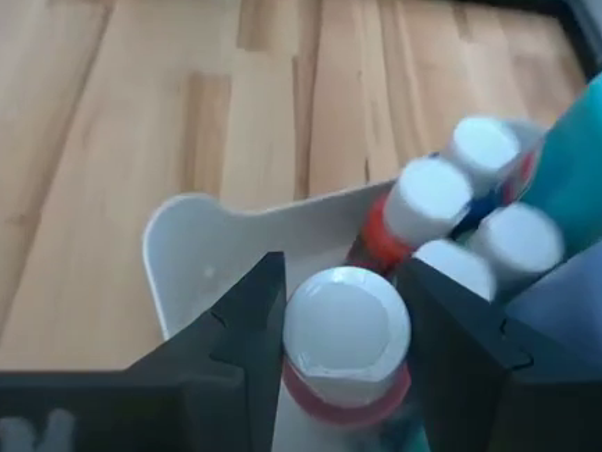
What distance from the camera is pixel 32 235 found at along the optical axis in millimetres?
238

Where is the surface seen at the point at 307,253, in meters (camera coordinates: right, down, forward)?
(0.004, 0.015, 0.245)

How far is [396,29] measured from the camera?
377mm

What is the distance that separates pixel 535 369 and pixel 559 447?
12 mm

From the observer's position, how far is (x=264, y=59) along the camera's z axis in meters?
0.333

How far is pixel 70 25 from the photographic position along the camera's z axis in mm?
321

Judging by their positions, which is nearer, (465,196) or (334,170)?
(465,196)

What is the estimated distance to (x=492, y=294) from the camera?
0.453 ft

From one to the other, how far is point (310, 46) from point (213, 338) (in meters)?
0.323

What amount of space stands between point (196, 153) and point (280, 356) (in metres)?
0.214

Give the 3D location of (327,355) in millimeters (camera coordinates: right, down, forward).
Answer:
(5, 25, 86)

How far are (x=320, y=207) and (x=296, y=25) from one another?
0.210 metres

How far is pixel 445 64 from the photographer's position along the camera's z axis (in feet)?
1.189

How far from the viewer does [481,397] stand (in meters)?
0.065

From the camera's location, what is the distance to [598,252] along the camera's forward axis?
11.0cm

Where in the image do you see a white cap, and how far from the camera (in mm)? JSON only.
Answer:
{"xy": [345, 338], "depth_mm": 87}

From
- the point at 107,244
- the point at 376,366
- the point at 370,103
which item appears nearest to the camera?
the point at 376,366

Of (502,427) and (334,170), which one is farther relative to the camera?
(334,170)
